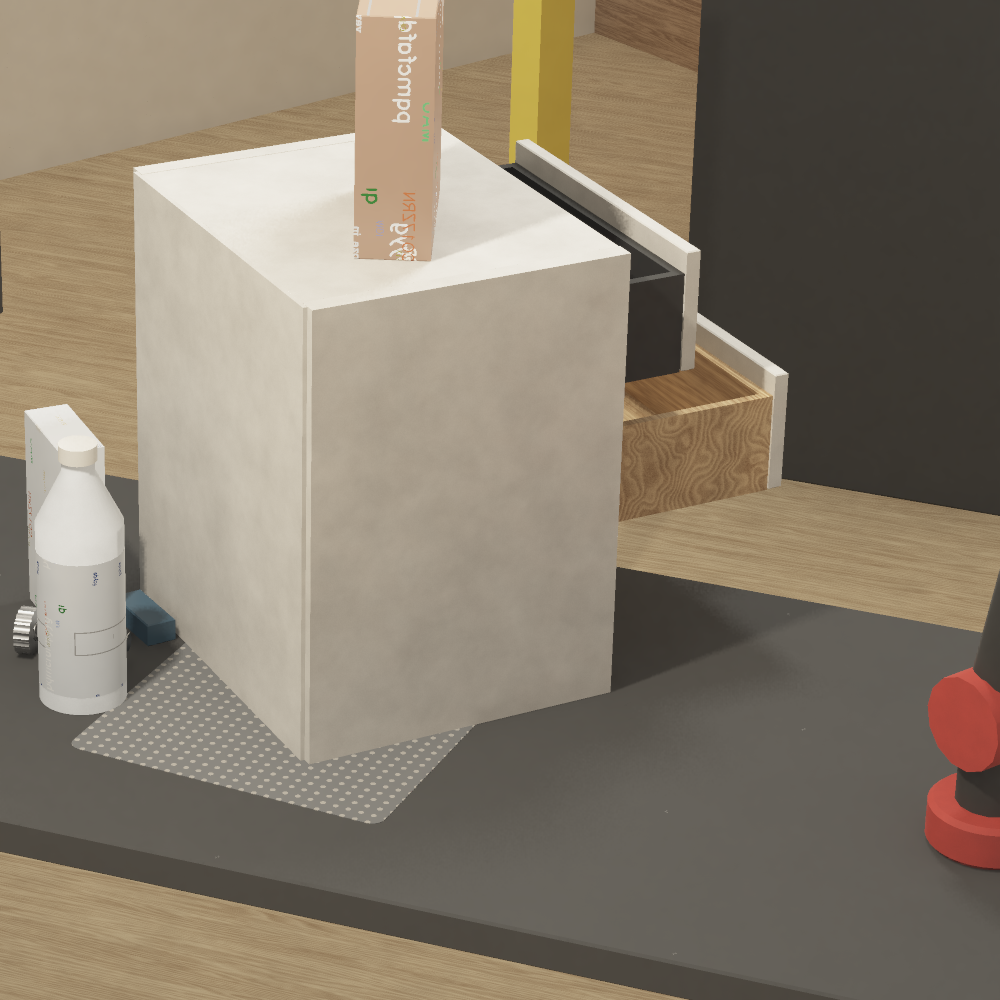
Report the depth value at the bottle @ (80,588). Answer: 9.2 ft
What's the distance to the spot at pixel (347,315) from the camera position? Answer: 8.7 ft
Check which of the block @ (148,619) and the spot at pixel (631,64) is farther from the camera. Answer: The spot at pixel (631,64)
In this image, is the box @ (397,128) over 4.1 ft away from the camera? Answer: Yes
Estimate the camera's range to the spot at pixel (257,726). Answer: 9.3 ft
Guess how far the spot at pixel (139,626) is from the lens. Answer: 9.7 ft
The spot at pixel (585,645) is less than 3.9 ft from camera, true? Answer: No
